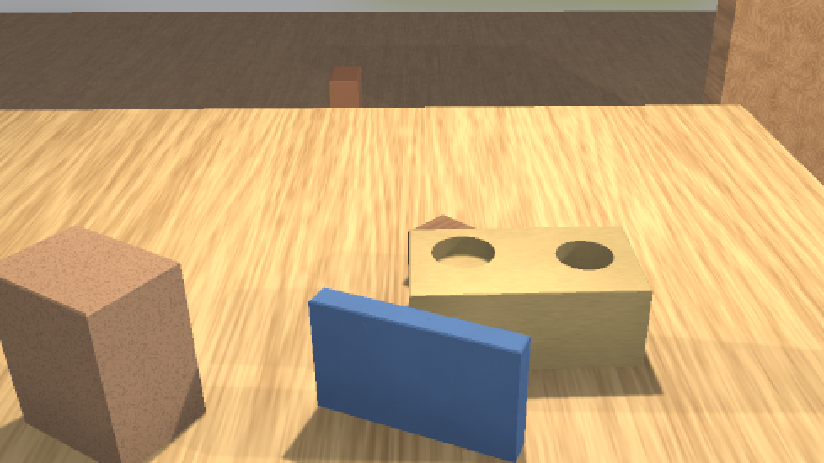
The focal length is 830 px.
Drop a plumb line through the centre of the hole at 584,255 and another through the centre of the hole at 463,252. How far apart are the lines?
6.7 cm.

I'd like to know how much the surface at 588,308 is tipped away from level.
90 deg.

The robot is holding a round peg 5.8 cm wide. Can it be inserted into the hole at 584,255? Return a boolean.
False

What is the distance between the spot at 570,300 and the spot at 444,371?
8.6 cm.

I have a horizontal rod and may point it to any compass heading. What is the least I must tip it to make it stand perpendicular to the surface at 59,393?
0 deg.

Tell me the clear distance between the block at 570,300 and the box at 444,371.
2.9 cm.

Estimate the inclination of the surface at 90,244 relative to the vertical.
90 deg.

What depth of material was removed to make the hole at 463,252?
1.0 cm.

